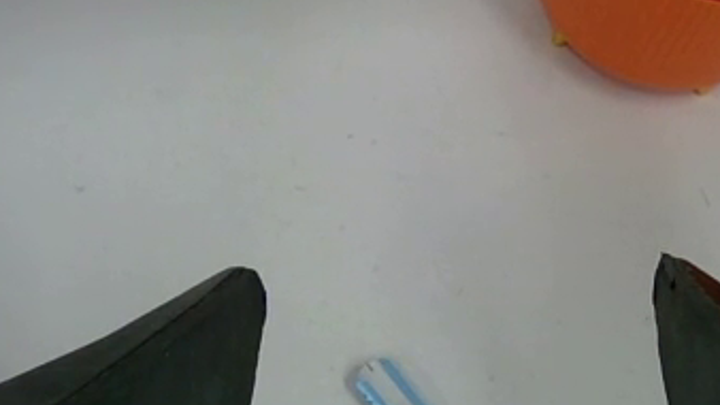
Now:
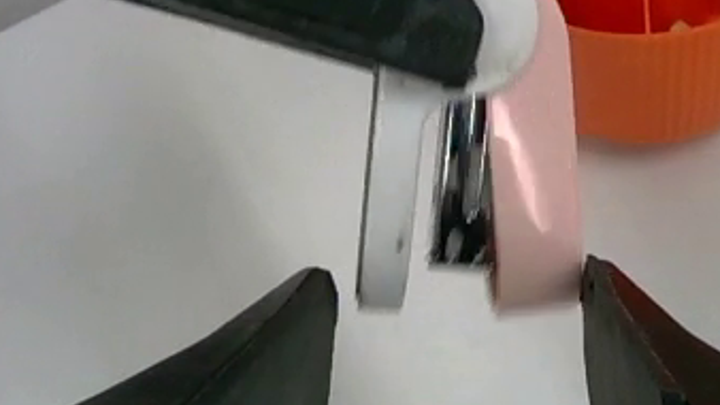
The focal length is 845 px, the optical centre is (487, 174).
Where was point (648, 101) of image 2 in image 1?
[647, 43]
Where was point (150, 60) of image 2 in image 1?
out of view
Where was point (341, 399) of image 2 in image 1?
[306, 181]
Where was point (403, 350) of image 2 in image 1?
[370, 162]
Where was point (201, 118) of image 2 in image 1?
out of view
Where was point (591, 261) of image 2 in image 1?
on the gripper
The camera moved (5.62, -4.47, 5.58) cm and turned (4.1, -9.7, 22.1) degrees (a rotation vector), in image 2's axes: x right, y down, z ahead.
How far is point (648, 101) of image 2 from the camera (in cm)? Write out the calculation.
Same point in image 1: (647, 43)
Lens distortion: small
Without the rotation = (647, 43) rotated by (-4.1, 9.7, -22.1) degrees = (743, 19)
Shift in x = 743 − 648 = 95 px
Pixels from centre = 743 − 487 = 256 px
Depth = (focal length × move right − pixels from centre × move ahead) ÷ shift = (845 × 5.62 − 256 × 5.58) ÷ 95 = (4748.9 − 1428.48) ÷ 95 = 3320.42 ÷ 95 = 35.0 cm
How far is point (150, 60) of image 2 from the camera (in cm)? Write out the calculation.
Same point in image 1: out of view, so can't triangulate
Depth by eye ≈ 49.8 cm
